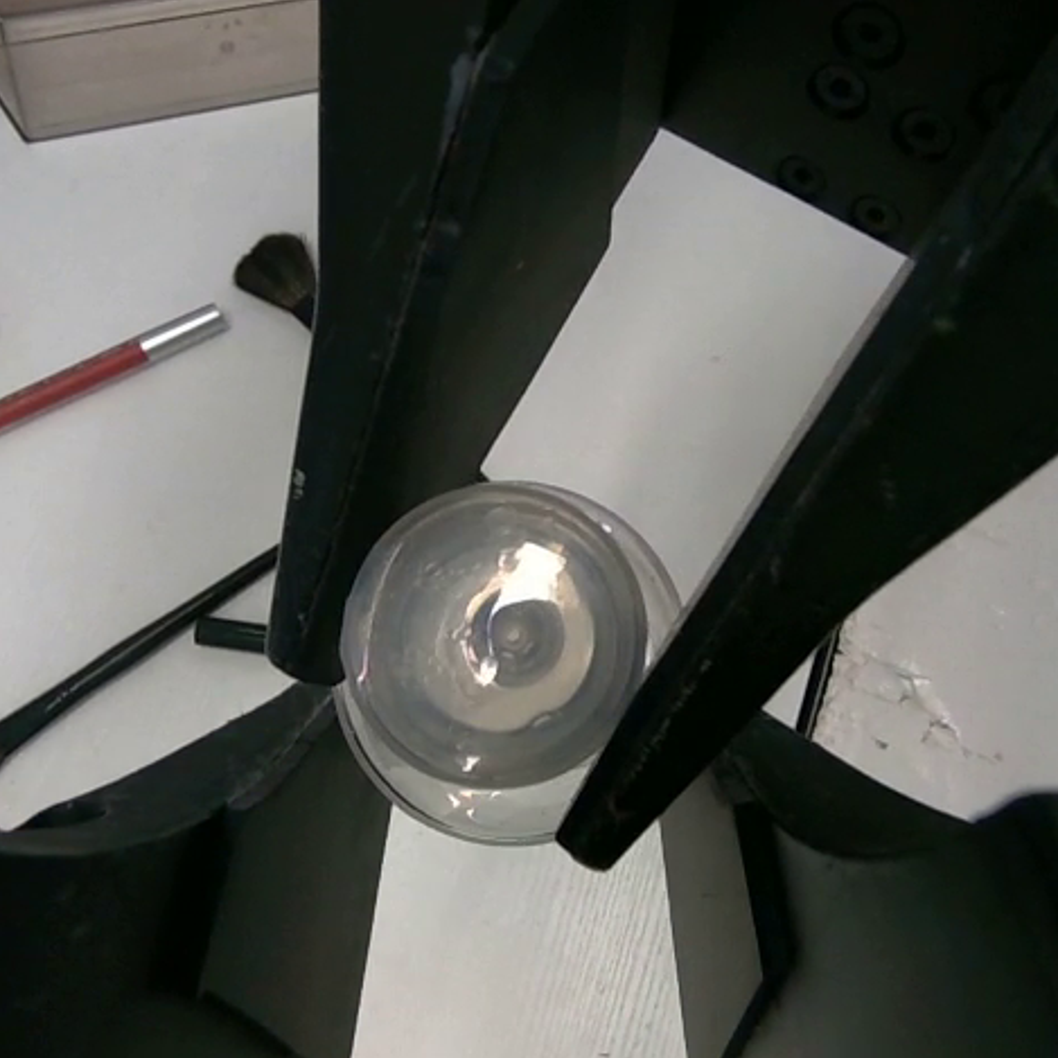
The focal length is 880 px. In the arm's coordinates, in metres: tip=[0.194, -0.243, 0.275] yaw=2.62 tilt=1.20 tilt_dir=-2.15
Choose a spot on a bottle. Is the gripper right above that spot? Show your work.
Bottle: pixel (504, 653)
Spot straight below the gripper: (528, 655)
Gap right in the picture ≈ -0.010 m
Gap up in the picture ≈ -0.015 m
Picture right, in the arm's axes = (cos(yaw), sin(yaw)) = (cos(2.62), sin(2.62)) = (-0.867, 0.498)
Picture up, in the arm's axes = (-sin(yaw), cos(yaw)) = (-0.498, -0.867)
Move = gap right × picture right + gap up × picture up = -0.010 × (-0.867, 0.498) + (-0.015) × (-0.498, -0.867) = (0.016, 0.008) m
Goal = tip + move = (0.194, -0.243) + (0.016, 0.008) = (0.210, -0.235) m
Distance to move = √(0.016² + 0.008²) = 0.018 m
Lined up (within 0.02 m)? 0.018 < 0.02, so yes
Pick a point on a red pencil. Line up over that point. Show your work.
Red pencil: pixel (75, 377)
Spot straight below the gripper: (528, 655)
Gap right in the picture ≈ -0.186 m
Gap up in the picture ≈ 0.170 m
Picture right, in the arm's axes = (cos(yaw), sin(yaw)) = (cos(2.62), sin(2.62)) = (-0.867, 0.498)
Picture up, in the arm's axes = (-sin(yaw), cos(yaw)) = (-0.498, -0.867)
Move = gap right × picture right + gap up × picture up = -0.186 × (-0.867, 0.498) + 0.170 × (-0.498, -0.867) = (0.077, -0.240) m
Goal = tip + move = (0.194, -0.243) + (0.077, -0.240) = (0.271, -0.483) m
Distance to move = √(0.077² + (-0.240)²) = 0.252 m
Already lined up (within 0.02 m)? 0.252 ≥ 0.02, so no
